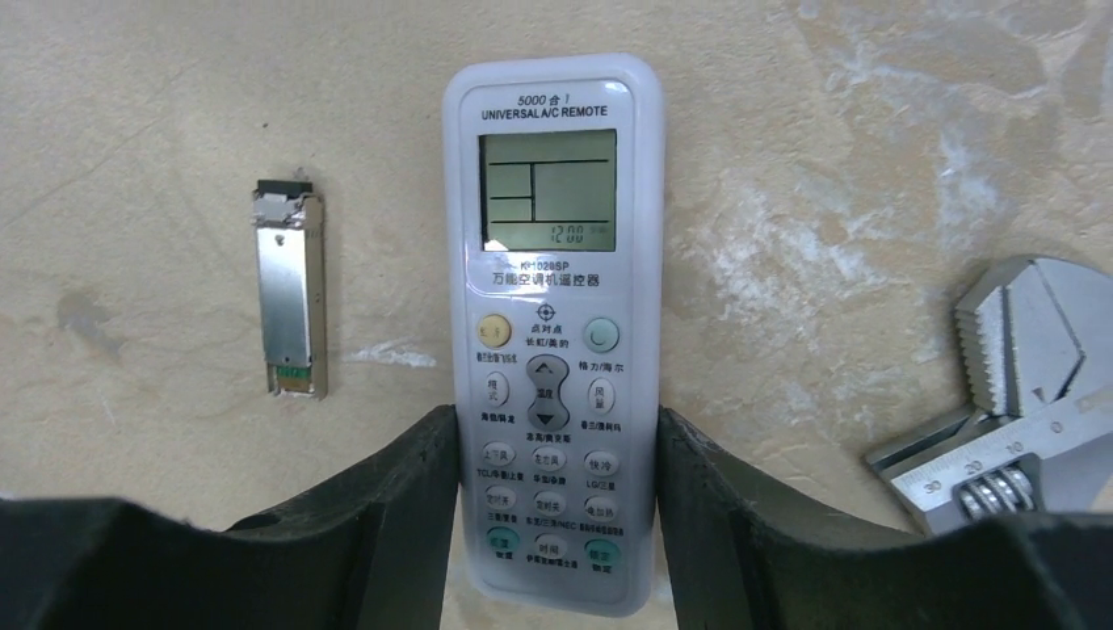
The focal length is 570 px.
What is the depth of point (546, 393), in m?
0.129
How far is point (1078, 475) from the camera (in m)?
0.135
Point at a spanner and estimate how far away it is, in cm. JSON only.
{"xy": [1013, 453], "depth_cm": 13.2}
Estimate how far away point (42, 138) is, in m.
0.154
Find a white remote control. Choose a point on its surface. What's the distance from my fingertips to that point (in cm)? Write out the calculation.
Where the fingertips would meet: at (559, 423), depth ≈ 14.8 cm
White remote control: at (554, 121), depth ≈ 11.8 cm
Ahead = object depth - fingertip depth = 11.8 - 14.8 = -3.0 cm
Right of the fingertips ≈ -0.1 cm
Down from the fingertips ≈ -6.8 cm
Total distance = √(ahead² + right² + down²) = √((-3.0)² + (-0.1)² + (-6.8)²) = 7.4 cm
